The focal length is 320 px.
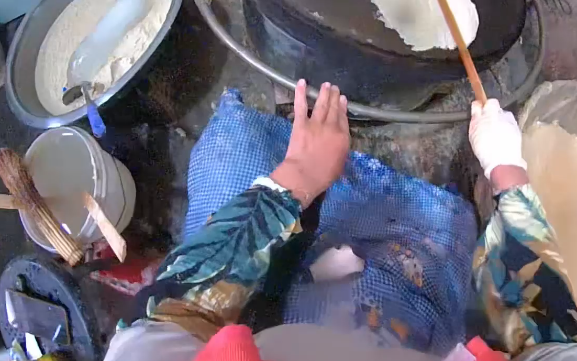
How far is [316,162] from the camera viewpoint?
1.266 ft

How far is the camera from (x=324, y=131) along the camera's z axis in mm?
406

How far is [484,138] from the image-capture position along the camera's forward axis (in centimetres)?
37.9

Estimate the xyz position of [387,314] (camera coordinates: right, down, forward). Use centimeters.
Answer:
(11.2, 15.8, 34.3)

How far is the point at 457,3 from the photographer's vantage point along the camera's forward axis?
43.6cm

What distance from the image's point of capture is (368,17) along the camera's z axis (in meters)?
0.452

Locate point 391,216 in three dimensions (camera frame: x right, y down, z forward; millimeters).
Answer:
(175, 61, 528)

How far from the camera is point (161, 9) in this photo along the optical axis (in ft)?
2.380

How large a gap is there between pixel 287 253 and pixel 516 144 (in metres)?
0.354

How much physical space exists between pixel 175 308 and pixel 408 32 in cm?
49.0

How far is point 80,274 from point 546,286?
69.8cm

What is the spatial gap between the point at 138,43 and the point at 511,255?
0.865 metres

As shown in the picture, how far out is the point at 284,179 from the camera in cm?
36.6

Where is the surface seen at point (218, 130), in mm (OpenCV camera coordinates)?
(-113, -79, 502)

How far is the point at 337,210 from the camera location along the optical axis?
0.530 metres

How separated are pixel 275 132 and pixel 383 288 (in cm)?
29.6

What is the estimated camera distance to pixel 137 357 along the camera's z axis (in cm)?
18.3

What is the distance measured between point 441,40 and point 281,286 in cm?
44.8
